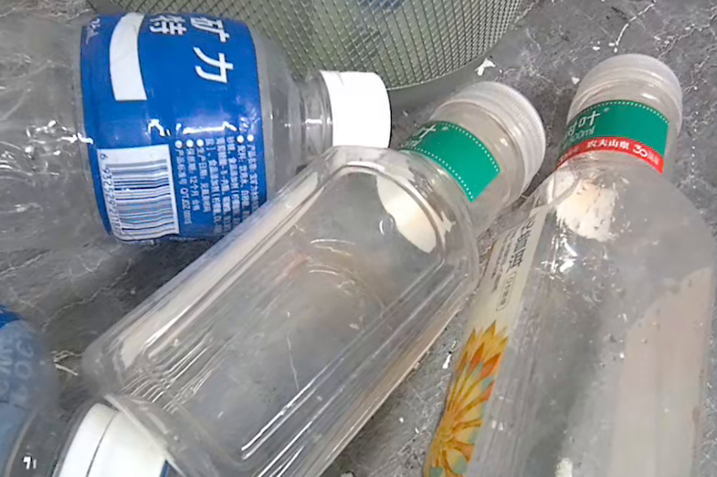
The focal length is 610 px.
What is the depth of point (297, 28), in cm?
20.4
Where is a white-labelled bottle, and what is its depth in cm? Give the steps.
Location: (260, 357)
Edge pixels: (269, 201), (408, 371)
Span in pixels = sqrt((408 - 269)^2 + (371 - 201)^2) = 220 px
True span: about 5.7 cm
Distance = focal length * true span / span in pixels = 610 * 5.7 / 220 = 15.8 cm
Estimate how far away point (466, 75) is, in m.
0.266
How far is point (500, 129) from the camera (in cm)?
20.3
